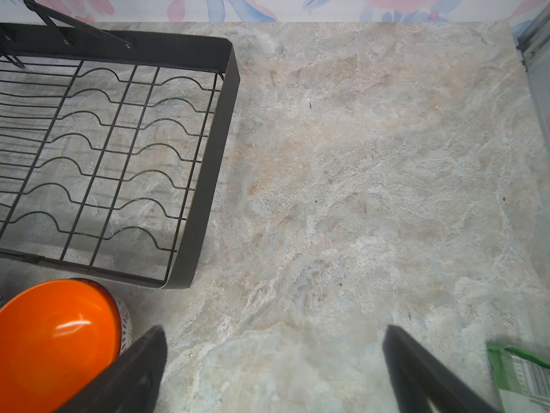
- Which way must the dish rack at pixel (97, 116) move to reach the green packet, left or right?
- right
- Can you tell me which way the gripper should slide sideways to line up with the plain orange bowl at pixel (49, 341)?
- left
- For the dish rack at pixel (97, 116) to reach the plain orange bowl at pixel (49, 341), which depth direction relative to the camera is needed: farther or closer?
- closer
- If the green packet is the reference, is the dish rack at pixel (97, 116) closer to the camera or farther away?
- farther
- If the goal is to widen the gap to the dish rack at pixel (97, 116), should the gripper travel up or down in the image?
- down
